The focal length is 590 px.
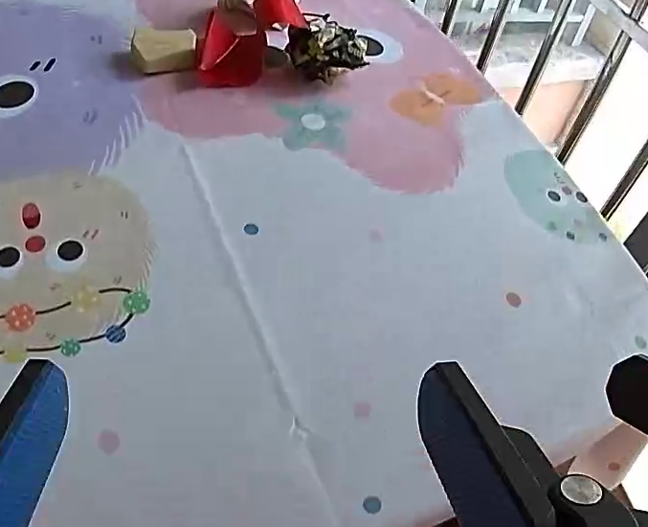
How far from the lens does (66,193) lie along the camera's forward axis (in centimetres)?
41.3

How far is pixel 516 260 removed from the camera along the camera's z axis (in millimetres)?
459

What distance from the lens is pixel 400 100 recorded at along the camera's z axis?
553 mm

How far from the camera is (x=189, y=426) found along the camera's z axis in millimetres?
331

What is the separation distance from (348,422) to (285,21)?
0.350 metres

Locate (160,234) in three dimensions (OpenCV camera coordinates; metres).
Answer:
(-0.116, -0.020, 0.408)

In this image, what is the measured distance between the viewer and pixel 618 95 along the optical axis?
0.746 m

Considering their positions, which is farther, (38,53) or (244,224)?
(38,53)

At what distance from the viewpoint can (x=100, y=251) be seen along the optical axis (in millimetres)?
389

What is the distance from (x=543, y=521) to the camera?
0.077 meters

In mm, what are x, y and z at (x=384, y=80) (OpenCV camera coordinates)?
(63, -180, 568)

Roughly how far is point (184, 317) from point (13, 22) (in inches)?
16.14

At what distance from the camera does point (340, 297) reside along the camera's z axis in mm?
407

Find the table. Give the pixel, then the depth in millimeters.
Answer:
[313,334], 385 millimeters

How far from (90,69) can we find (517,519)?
0.539 metres

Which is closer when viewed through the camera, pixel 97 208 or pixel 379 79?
pixel 97 208

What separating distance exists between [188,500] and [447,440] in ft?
0.789
